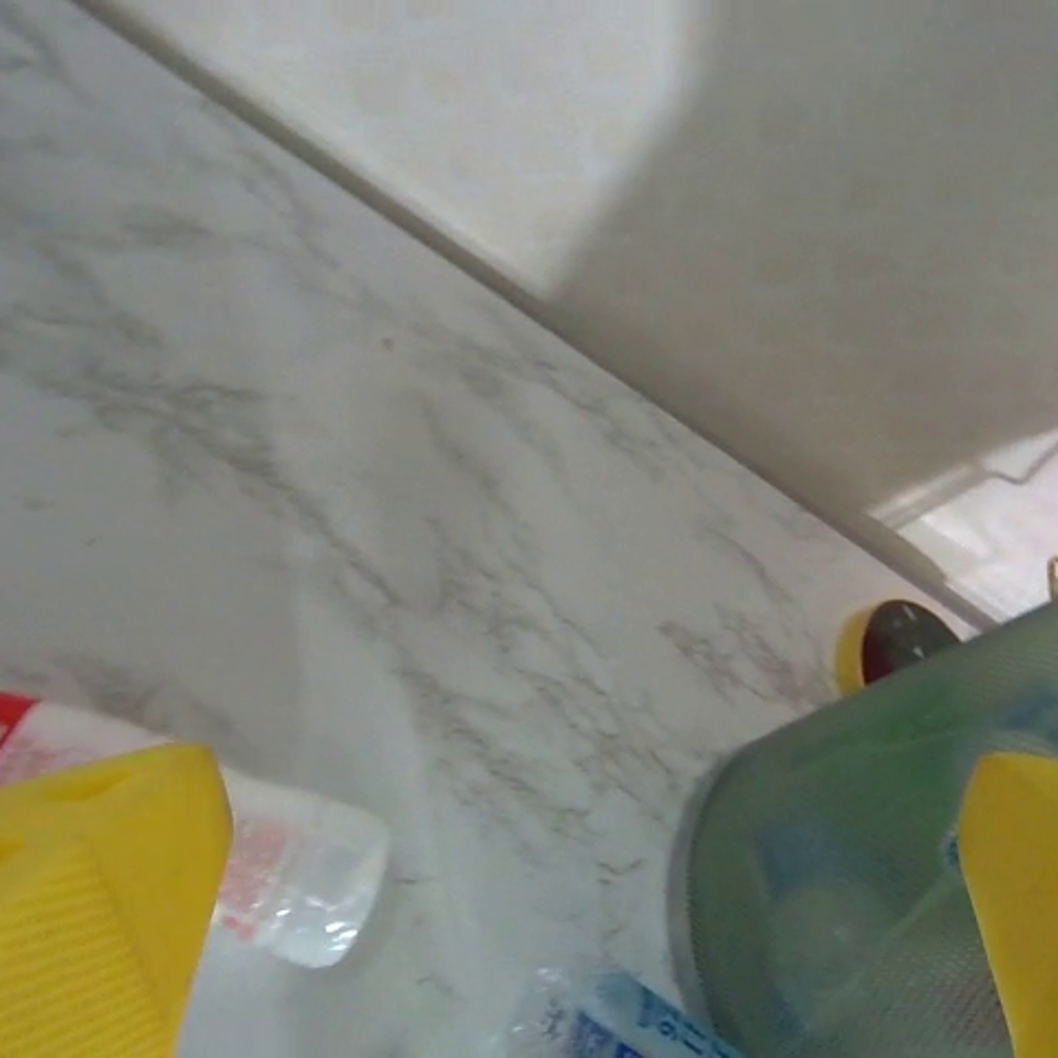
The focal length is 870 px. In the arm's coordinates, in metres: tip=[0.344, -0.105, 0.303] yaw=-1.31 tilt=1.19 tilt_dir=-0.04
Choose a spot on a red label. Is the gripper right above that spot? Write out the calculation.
Red label: at (250, 865)
Spot straight below the gripper: (108, 977)
Error right in the picture ≈ 0.024 m
Error up in the picture ≈ 0.031 m
Picture right, in the arm's axes = (cos(yaw), sin(yaw)) = (cos(-1.31), sin(-1.31)) = (0.258, -0.966)
Picture up, in the arm's axes = (-sin(yaw), cos(yaw)) = (0.966, 0.258)
Move = error right * picture right + error up * picture up = 0.024 * (0.258, -0.966) + 0.031 * (0.966, 0.258) = (0.036, -0.015) m
Target = tip + move = (0.344, -0.105) + (0.036, -0.015) = (0.380, -0.120) m
Length of the move = sqrt(0.036^2 + (-0.015)^2) = 0.039 m
Lined up (within 0.02 m)? 0.039 >= 0.02, so no
